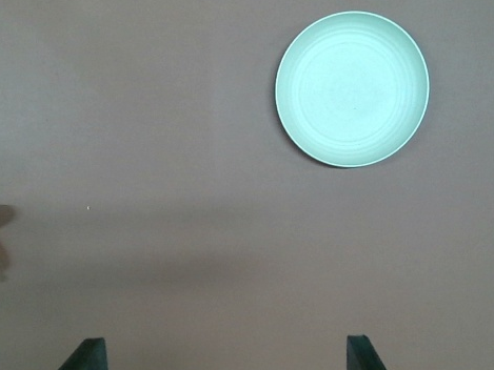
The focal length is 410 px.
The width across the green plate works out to twenty-three centimetres.
